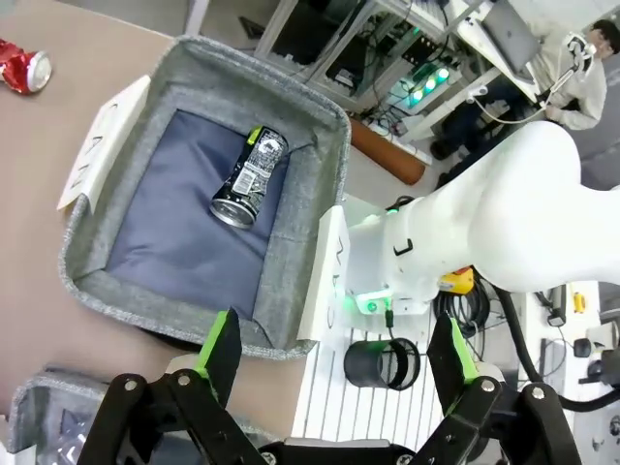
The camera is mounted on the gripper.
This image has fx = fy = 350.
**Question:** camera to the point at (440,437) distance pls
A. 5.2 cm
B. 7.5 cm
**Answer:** B

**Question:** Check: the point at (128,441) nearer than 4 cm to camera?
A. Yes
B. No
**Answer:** B

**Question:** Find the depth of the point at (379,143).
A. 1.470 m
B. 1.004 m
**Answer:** A

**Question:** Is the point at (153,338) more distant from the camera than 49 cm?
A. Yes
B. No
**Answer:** B

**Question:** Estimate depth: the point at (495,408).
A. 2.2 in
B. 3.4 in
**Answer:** B

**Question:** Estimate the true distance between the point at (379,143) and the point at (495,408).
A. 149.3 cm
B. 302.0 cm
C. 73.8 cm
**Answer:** A

